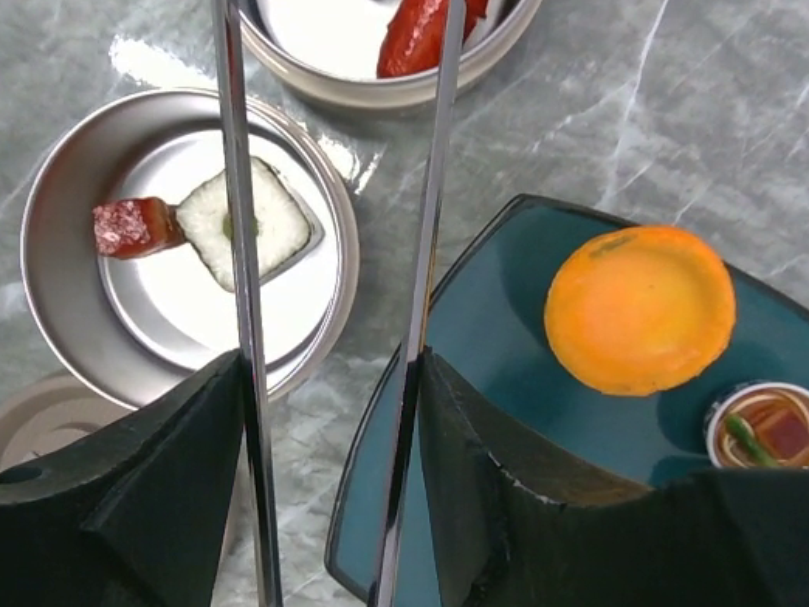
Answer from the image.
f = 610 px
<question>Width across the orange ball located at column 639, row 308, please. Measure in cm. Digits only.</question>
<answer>6.4</answer>
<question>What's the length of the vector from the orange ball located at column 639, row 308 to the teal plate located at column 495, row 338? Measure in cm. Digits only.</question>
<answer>5.2</answer>
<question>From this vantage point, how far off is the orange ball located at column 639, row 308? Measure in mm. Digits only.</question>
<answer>211</answer>
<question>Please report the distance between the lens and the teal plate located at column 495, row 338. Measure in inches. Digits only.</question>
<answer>9.2</answer>
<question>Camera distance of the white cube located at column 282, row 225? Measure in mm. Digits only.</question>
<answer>221</answer>
